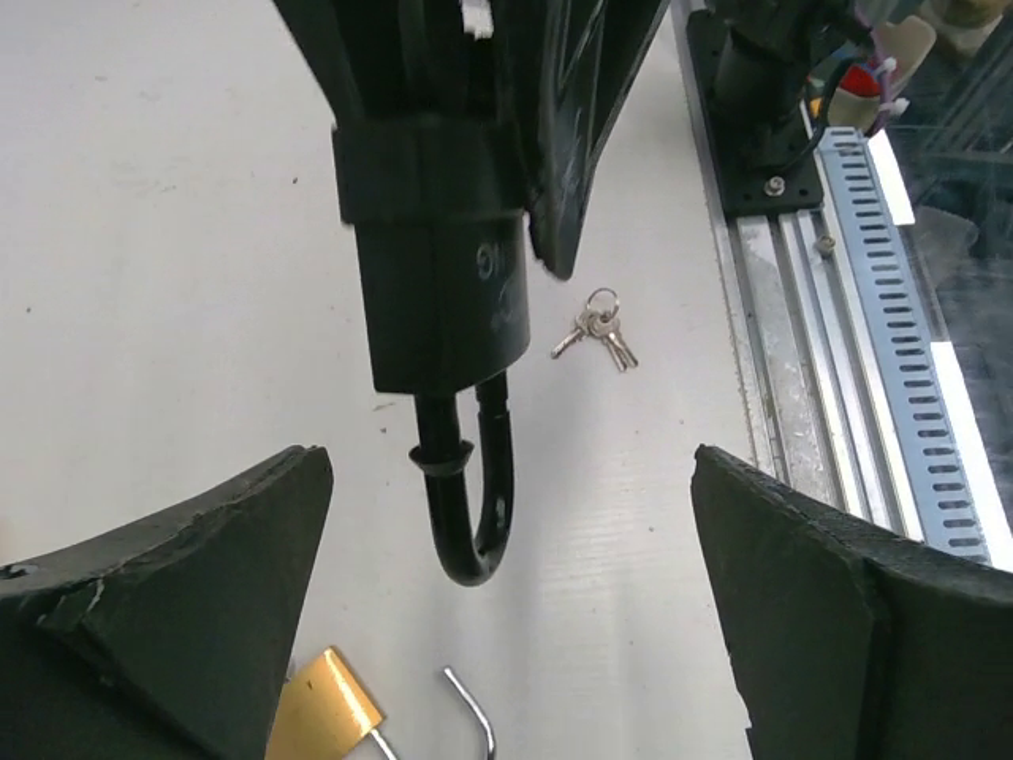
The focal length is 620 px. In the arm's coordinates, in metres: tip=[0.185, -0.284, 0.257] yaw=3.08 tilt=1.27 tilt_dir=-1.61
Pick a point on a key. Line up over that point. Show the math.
Key: at (603, 328)
Spot straight below the gripper: (507, 461)
Error right in the picture ≈ 0.041 m
Error up in the picture ≈ 0.155 m
Picture right, in the arm's axes = (cos(yaw), sin(yaw)) = (cos(3.08), sin(3.08)) = (-0.998, 0.062)
Picture up, in the arm's axes = (-sin(yaw), cos(yaw)) = (-0.062, -0.998)
Move = error right · picture right + error up · picture up = 0.041 · (-0.998, 0.062) + 0.155 · (-0.062, -0.998) = (-0.051, -0.152) m
Target = tip + move = (0.185, -0.284) + (-0.051, -0.152) = (0.134, -0.436) m
Distance to move = √((-0.051)² + (-0.152)²) = 0.160 m
Already lined up (within 0.02 m)? 0.160 ≥ 0.02, so no
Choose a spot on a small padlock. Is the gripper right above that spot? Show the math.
Small padlock: at (325, 716)
Spot straight below the gripper: (507, 461)
Error right in the picture ≈ -0.121 m
Error up in the picture ≈ -0.079 m
Picture right, in the arm's axes = (cos(yaw), sin(yaw)) = (cos(3.08), sin(3.08)) = (-0.998, 0.062)
Picture up, in the arm's axes = (-sin(yaw), cos(yaw)) = (-0.062, -0.998)
Move = error right · picture right + error up · picture up = -0.121 · (-0.998, 0.062) + (-0.079) · (-0.062, -0.998) = (0.126, 0.071) m
Target = tip + move = (0.185, -0.284) + (0.126, 0.071) = (0.311, -0.213) m
Distance to move = √(0.126² + 0.071²) = 0.145 m
Lined up (within 0.02 m)? 0.145 ≥ 0.02, so no
